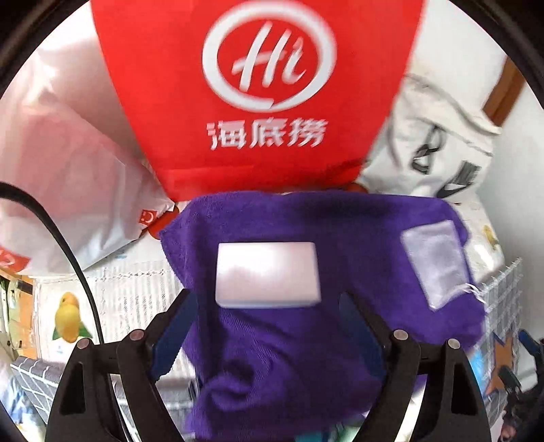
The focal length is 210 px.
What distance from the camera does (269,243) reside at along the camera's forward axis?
17.2cm

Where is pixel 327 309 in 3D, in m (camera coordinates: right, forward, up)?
(0.055, 0.182, -0.068)

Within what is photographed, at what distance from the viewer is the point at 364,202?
20.9 cm

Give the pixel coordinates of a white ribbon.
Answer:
[472,289]

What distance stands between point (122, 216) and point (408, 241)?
1.067 ft

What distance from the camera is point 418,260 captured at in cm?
20.8

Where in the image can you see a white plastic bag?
[75,190]

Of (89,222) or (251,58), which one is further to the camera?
(89,222)

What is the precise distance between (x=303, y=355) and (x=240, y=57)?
0.233m

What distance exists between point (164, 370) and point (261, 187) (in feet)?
0.613

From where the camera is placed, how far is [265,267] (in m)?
0.158

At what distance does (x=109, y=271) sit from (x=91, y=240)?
0.054 meters

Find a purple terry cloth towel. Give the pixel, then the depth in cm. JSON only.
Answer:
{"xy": [272, 340], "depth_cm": 16.7}

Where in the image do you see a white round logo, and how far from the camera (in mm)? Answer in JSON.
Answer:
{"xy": [258, 92], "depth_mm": 120}

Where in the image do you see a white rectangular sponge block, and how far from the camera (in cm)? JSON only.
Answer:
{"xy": [268, 274], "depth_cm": 15.7}

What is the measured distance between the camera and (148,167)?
7.99 inches

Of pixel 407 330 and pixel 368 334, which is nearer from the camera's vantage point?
pixel 368 334

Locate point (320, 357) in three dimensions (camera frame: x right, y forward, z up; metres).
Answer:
(0.047, 0.161, -0.108)

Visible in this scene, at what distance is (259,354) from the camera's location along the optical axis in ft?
0.519

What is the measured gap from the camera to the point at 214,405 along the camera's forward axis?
115 millimetres

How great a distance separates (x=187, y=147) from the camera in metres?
0.159

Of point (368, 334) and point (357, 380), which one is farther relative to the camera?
point (357, 380)
